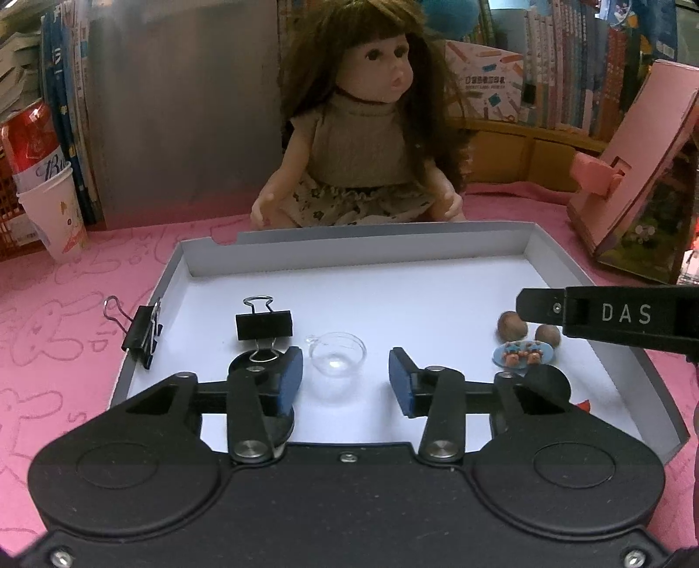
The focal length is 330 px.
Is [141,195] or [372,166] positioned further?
[141,195]

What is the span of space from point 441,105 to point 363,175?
0.331 ft

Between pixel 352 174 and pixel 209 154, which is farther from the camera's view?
pixel 209 154

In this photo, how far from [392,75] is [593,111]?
43.3cm

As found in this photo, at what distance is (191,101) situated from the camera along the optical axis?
28.4 cm

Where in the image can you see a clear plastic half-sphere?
(337,358)

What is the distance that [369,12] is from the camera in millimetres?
183

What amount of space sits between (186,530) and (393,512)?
1.35 inches

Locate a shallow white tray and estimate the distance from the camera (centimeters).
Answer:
[349, 244], 24.6 centimeters

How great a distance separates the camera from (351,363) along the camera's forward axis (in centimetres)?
18.6

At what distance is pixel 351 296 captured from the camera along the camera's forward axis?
231mm

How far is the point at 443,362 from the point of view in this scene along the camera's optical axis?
0.186 meters

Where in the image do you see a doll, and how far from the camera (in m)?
(366,131), 0.264 m

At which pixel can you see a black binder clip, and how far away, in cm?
[263,325], 18.6 cm

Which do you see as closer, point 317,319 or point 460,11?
point 317,319

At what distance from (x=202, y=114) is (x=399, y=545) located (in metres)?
0.373

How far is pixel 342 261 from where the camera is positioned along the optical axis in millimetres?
253

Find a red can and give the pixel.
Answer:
(32, 143)

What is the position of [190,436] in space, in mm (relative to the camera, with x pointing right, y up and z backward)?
(-35, -35, -59)

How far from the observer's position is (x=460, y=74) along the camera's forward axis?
314 millimetres

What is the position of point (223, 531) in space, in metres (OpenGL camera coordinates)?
(-0.020, -0.040, -0.037)

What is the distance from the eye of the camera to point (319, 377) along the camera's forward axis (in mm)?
178
